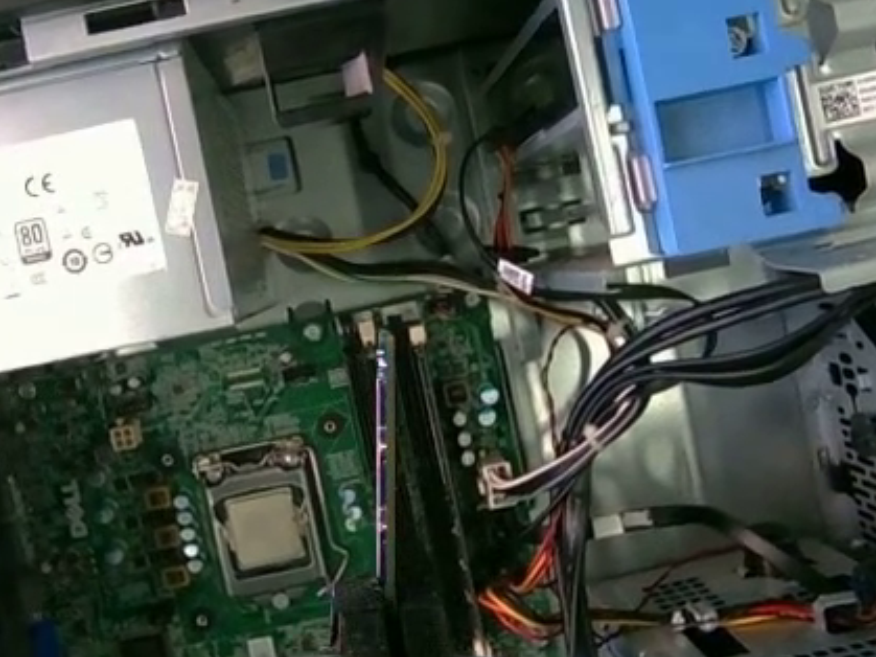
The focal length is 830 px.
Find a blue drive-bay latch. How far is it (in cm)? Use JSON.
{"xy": [703, 57], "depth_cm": 21.7}
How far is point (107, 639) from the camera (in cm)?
37.4
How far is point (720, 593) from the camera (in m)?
0.345
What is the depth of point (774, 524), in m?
0.384
